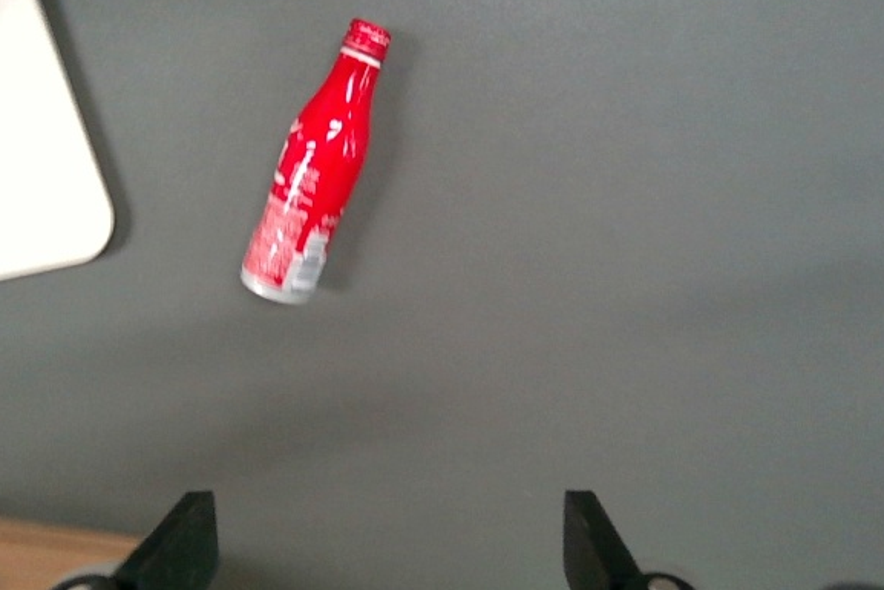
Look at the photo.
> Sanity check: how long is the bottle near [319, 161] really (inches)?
7.3 in
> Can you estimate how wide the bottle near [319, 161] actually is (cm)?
4.9 cm
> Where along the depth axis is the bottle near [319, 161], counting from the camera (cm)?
37.0 cm
